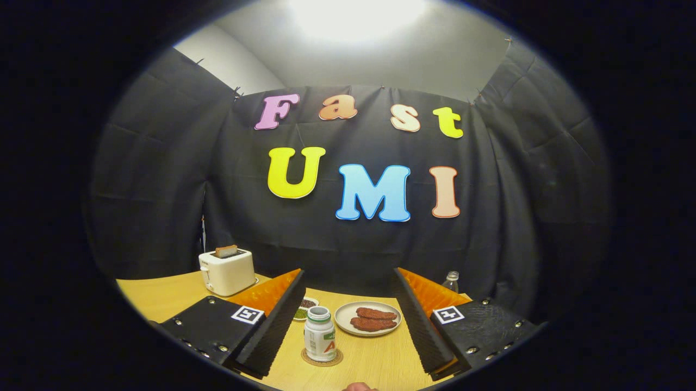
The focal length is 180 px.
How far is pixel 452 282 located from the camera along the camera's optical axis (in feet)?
1.104

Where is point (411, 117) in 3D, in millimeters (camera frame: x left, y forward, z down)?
(-330, 839, -539)

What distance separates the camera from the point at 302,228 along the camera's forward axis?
31.53 inches

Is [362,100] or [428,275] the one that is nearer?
[428,275]

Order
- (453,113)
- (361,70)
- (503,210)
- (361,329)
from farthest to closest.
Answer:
(361,70) → (453,113) → (503,210) → (361,329)

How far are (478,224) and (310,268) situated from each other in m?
0.853

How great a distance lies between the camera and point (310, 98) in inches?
35.90

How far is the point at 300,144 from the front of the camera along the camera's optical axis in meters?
0.863

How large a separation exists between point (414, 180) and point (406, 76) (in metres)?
1.314

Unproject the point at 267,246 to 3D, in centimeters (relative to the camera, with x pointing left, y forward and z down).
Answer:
(42.5, 80.4, 25.3)

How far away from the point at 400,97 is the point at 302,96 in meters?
0.619

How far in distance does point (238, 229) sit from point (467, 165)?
129.9 cm

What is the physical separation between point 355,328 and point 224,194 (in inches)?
40.74

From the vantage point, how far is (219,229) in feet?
2.787

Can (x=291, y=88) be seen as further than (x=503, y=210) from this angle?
Yes

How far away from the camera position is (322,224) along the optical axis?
797 millimetres

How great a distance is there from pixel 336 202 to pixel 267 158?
48.7 cm

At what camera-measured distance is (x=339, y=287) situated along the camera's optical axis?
75.0 centimetres

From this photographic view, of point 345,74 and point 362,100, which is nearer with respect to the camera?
point 362,100

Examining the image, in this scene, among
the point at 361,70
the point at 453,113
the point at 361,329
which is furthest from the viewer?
the point at 361,70

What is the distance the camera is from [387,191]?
0.792 m

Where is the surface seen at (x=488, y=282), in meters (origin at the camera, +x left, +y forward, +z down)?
(-0.677, 0.600, 0.457)

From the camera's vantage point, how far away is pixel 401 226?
30.20 inches
